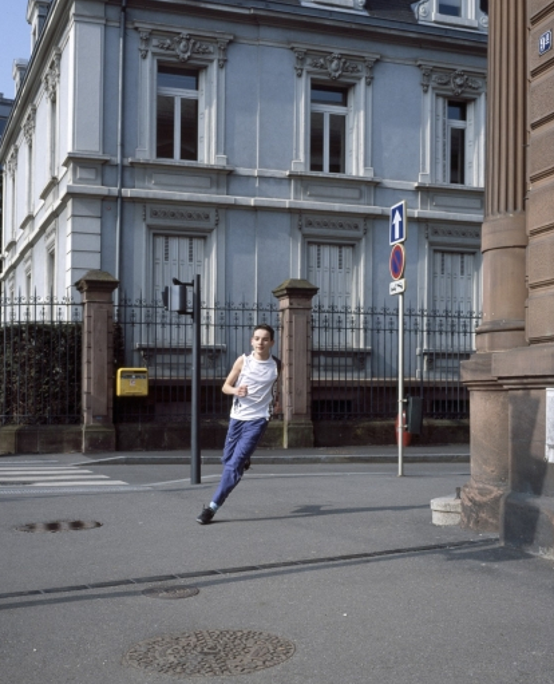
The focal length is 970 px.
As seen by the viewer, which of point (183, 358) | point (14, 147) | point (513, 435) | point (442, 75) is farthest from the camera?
point (14, 147)

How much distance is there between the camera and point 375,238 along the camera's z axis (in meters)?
23.0

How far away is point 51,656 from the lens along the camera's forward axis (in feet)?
14.9

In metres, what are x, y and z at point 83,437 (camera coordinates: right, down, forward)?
(-3.28, 1.61, 16.35)

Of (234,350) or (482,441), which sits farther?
(234,350)

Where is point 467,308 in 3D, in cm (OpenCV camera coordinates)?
(465, -81, 2379)

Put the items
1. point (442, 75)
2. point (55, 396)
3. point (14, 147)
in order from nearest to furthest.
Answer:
point (55, 396) → point (442, 75) → point (14, 147)

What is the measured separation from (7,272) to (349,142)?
1399cm

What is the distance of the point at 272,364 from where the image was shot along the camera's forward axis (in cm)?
865

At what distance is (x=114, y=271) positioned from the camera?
826 inches

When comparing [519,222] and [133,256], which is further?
[133,256]

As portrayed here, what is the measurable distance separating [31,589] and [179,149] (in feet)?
55.8

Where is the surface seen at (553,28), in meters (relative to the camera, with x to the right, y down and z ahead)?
(1.99, -2.26, 7.10)

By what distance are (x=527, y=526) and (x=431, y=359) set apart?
15.4 meters

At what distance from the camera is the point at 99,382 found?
1651 centimetres

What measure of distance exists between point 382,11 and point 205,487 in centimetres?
1646

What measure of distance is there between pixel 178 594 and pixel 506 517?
266 centimetres

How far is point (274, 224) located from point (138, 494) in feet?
41.0

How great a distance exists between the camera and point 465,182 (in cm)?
2432

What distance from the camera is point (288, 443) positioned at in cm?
1748

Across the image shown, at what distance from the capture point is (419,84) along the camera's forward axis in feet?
77.9

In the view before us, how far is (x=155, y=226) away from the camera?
21.4m

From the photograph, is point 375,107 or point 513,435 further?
point 375,107
